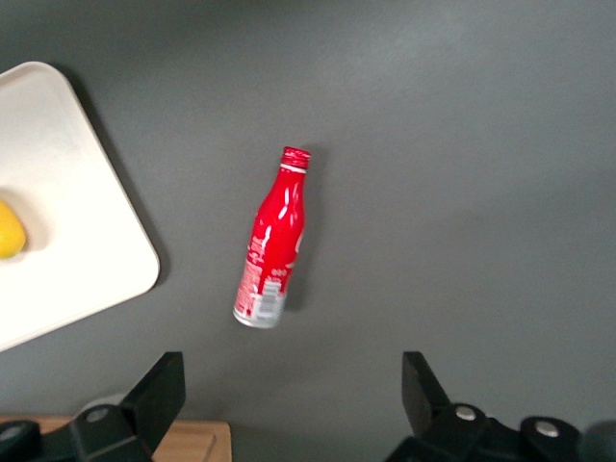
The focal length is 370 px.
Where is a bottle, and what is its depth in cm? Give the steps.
Location: (276, 235)
Opposite edges: (252, 325), (299, 149)
Span in pixels = sqrt((299 - 252)^2 + (325 - 149)^2) = 182 px
Real span: about 18.7 cm
Distance from the camera = focal length * real span / span in pixels = 370 * 18.7 / 182 = 38.0 cm
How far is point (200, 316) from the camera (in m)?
0.437
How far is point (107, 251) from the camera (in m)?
0.424
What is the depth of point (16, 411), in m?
0.469
